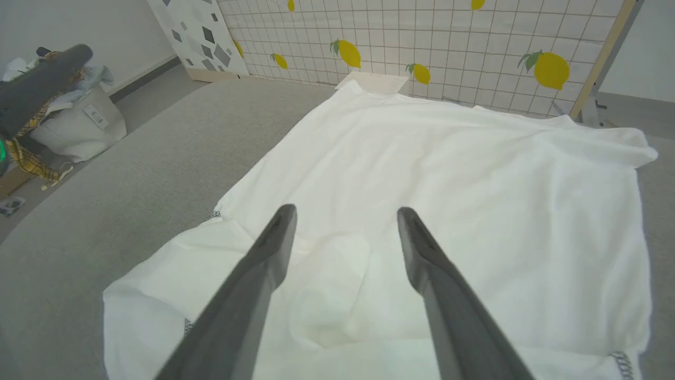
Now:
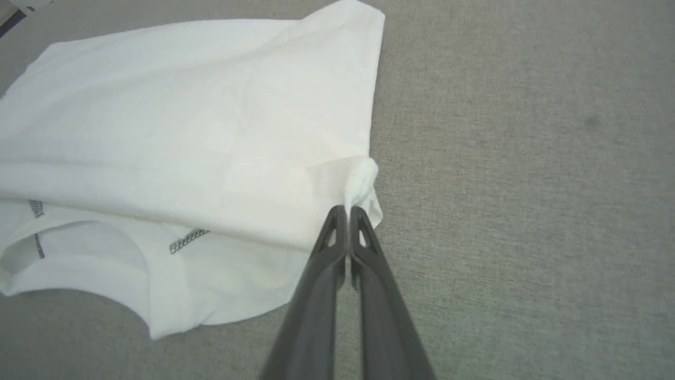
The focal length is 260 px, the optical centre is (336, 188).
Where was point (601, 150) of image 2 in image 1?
out of view
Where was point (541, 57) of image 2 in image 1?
out of view
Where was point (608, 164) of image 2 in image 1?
out of view
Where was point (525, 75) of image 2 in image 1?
out of view
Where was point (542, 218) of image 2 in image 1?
out of view
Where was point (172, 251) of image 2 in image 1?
out of view
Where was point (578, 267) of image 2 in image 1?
out of view
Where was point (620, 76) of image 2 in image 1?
out of view
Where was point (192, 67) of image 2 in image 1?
hidden
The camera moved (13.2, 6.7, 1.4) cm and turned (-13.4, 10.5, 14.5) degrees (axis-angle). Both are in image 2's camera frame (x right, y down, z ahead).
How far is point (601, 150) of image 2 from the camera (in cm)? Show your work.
In image 1: out of view, so can't triangulate
Depth ≈ 15.0 cm
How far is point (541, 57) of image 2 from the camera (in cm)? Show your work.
In image 1: out of view, so can't triangulate
Depth ≈ 17.9 cm
